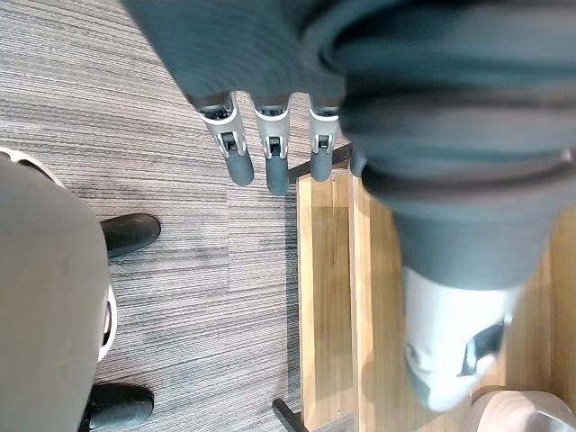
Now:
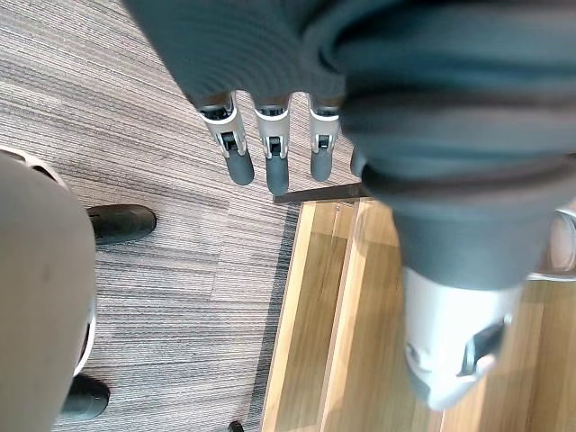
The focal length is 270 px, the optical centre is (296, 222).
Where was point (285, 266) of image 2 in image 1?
[294, 246]
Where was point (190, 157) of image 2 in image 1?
[178, 156]
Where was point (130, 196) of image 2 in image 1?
[129, 206]
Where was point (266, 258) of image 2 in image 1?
[274, 242]
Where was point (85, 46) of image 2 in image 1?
[51, 66]
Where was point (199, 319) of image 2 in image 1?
[222, 311]
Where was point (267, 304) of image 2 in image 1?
[284, 285]
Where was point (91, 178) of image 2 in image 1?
[87, 196]
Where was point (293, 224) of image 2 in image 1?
[293, 204]
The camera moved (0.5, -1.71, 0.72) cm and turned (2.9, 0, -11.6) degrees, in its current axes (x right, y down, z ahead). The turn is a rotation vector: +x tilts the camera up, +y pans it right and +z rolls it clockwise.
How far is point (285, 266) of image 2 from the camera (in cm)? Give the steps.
Match in image 1: (294, 246)
Lens distortion: small
Without the rotation = (294, 246) rotated by (-2.9, 0, 11.6) degrees = (288, 259)
Parallax in y = 259 − 266 = -7 px, too small to triangulate
Depth by eye ≈ 64.2 cm
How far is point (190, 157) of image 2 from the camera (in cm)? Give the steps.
Match in image 1: (178, 156)
Lens distortion: small
Without the rotation = (178, 156) rotated by (-2.9, 0, 11.6) degrees = (194, 148)
Parallax in y = 148 − 157 = -9 px, too small to triangulate
Depth by eye ≈ 52.8 cm
